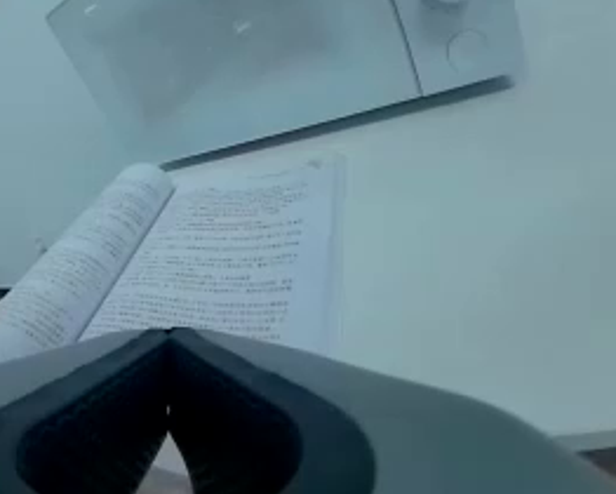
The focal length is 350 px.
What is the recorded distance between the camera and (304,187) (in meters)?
0.307

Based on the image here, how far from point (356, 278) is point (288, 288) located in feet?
0.138

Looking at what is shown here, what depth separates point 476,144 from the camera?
0.271m

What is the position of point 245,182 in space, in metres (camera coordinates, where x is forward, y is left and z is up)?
(0.350, 0.060, 0.063)

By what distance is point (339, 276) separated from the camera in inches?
8.93

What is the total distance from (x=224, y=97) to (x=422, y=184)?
208 mm

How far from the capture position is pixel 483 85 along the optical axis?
1.045 feet

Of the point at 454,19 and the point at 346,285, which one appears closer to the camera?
the point at 346,285

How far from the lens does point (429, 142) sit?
0.293 meters

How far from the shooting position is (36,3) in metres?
0.623

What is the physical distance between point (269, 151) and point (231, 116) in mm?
56

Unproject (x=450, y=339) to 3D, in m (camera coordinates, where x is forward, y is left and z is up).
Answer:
(0.180, -0.068, -0.045)

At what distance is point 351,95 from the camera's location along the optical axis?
0.317m

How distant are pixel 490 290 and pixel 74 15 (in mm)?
440

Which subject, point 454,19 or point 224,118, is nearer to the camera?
point 454,19

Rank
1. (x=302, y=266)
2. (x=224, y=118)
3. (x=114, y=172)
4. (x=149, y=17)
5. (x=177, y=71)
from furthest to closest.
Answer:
(x=114, y=172) > (x=224, y=118) > (x=177, y=71) > (x=149, y=17) > (x=302, y=266)

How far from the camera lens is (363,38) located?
278 mm
